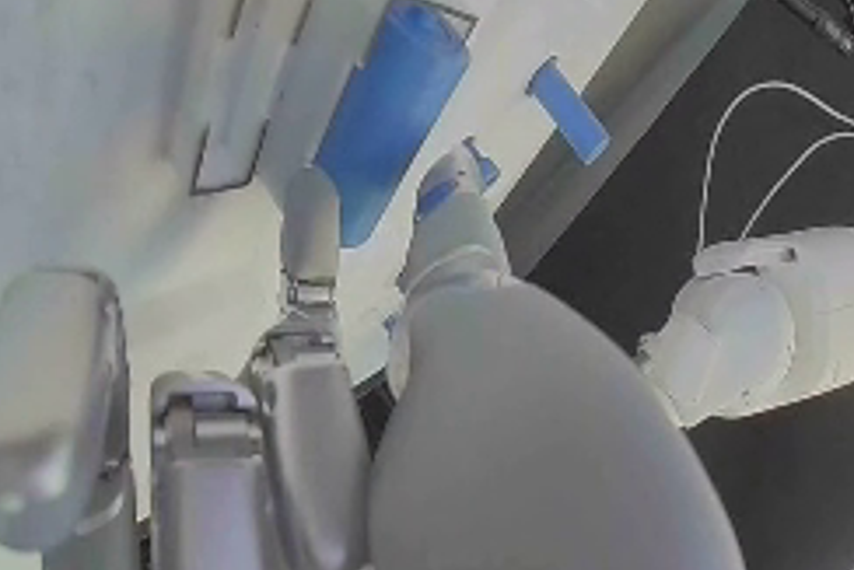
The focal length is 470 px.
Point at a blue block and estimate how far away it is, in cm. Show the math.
Pixel: (383, 103)
Edge pixels: (339, 98), (423, 141)
Apparent size = √((423 - 339)² + (141 - 98)²) = 94 px
Actual size ≈ 2.5 cm
Distance from the camera = focal length × actual size / apparent size = 470 × 2.5 / 94 = 12.5 cm
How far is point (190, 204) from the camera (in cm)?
13.0
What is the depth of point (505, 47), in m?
0.185
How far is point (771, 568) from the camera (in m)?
0.800
